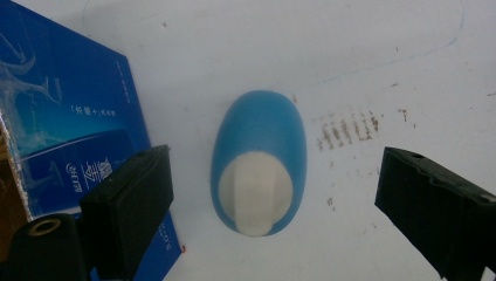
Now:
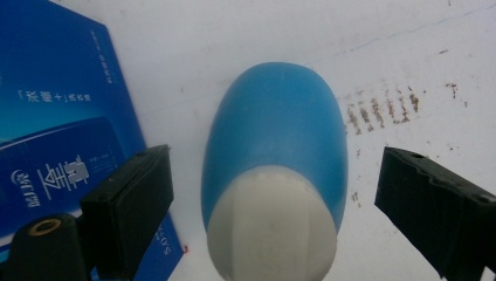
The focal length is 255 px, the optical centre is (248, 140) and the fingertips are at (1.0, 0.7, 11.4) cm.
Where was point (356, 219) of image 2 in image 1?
[331, 221]
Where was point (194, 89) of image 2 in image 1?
[197, 109]
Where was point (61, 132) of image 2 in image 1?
[96, 139]
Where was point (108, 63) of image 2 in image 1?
[127, 87]
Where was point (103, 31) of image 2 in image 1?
[124, 61]
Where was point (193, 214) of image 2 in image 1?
[191, 217]
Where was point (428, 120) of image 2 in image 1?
[386, 138]
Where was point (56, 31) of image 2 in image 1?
[94, 61]
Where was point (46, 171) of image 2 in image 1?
[86, 167]
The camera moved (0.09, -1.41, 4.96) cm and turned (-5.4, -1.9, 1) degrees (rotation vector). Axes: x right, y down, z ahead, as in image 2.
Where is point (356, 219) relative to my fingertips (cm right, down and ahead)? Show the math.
In image 1: (331, 221)
Lens distortion: small
Without the rotation = (331, 221) rotated by (5.4, 1.9, -1) degrees = (339, 194)
Parallax in y = 194 − 219 = -25 px
Pixels from centre = 194 − 140 = 54 px
Depth = (focal length × move down − pixels from centre × move ahead) / parallax = (255 × (-1.41) − 54 × 4.96) / (-25) = (-359.55 − 267.84) / (-25) = -627.39 / (-25) = 25.1 cm
Right of the camera = (x − centre x) × depth / focal length = (356 − 248) × 25.1 / 255 = 10.6 cm
Down from the camera = (y − centre y) × depth / focal length = (219 − 140) × 25.1 / 255 = 7.8 cm
From the fingertips = (right, down, depth) − fingertips = (10.6, 7.8, 25.1) − (1.0, 0.7, 11.4) = (9.6, 7.1, 13.7) cm
Between the fingers? no
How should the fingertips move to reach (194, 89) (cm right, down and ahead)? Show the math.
In image 1: (197, 109)
Lens distortion: small
Without the rotation = (197, 109) rotated by (5.4, 1.9, -1) degrees = (204, 85)
Parallax in x = 204 − 194 = 10 px
Pixels from centre = 204 − 248 = -44 px
Depth = (focal length × move right − pixels from centre × move ahead) / parallax = (255 × 0.09 − (-44) × 4.96) / 10 = (22.95 − (-218.24)) / 10 = 241.19 / 10 = 24.1 cm
Right of the camera = (x − centre x) × depth / focal length = (194 − 248) × 24.1 / 255 = -5.1 cm
Down from the camera = (y − centre y) × depth / focal length = (89 − 140) × 24.1 / 255 = -4.8 cm
From the fingertips = (right, down, depth) − fingertips = (-5.1, -4.8, 24.1) − (1.0, 0.7, 11.4) = (-6.1, -5.5, 12.7) cm
Between the fingers? no
